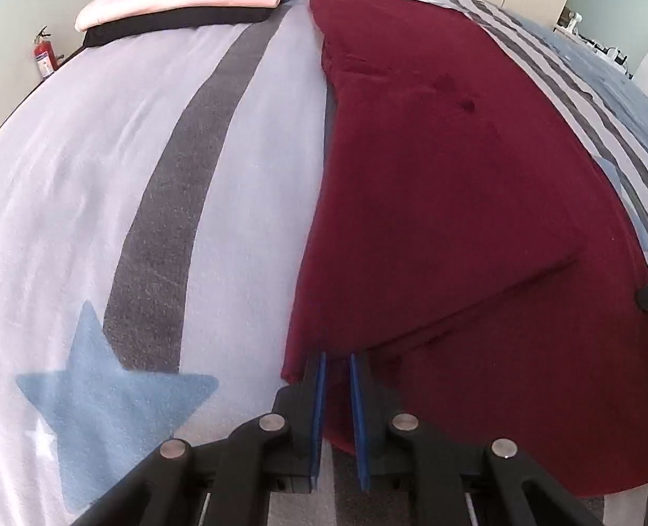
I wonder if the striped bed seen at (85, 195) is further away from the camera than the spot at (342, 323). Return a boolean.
true

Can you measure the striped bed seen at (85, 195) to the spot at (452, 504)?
19.4 cm

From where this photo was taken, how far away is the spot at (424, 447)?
6.1 cm

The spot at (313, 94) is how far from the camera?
18.6 cm

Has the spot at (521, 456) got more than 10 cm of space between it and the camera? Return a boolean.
false

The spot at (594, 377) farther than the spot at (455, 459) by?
4.7 cm

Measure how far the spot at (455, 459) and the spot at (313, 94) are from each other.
20.4 cm

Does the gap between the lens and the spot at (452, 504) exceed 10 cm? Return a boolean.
false

